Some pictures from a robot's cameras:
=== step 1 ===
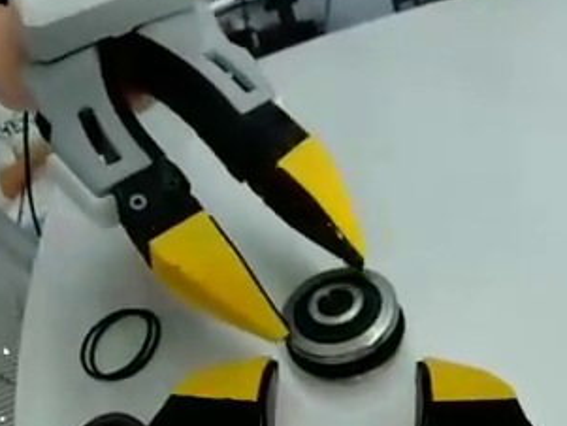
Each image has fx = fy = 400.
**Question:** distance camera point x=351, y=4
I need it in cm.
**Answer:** 189.1 cm

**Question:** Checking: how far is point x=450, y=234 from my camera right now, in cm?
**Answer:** 17.2 cm

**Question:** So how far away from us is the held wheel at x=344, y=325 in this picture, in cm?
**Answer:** 12.7 cm

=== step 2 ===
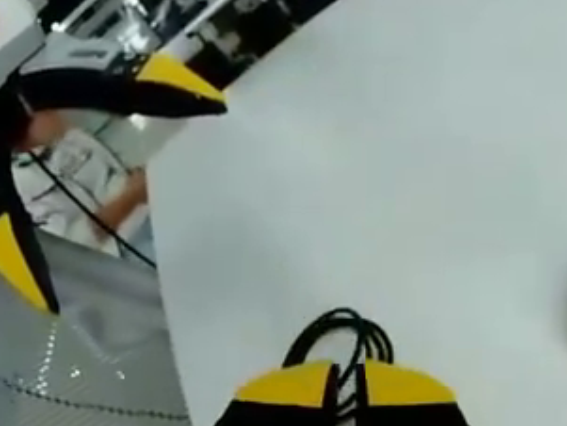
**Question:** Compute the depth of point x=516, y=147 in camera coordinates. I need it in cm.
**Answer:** 15.9 cm

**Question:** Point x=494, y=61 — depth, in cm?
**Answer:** 21.1 cm

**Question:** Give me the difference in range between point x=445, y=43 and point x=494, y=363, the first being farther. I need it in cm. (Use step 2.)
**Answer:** 15.3 cm

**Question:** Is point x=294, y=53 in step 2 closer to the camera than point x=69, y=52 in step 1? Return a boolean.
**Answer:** false

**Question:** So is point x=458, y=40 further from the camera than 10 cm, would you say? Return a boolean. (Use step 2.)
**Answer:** true

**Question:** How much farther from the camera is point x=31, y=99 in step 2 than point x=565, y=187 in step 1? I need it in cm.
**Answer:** 3.1 cm

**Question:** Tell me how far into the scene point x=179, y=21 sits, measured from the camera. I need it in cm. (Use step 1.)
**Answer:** 15.2 cm

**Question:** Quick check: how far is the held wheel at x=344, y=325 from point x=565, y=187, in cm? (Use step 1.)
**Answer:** 14.0 cm

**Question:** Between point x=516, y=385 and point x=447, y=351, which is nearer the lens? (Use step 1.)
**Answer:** point x=516, y=385

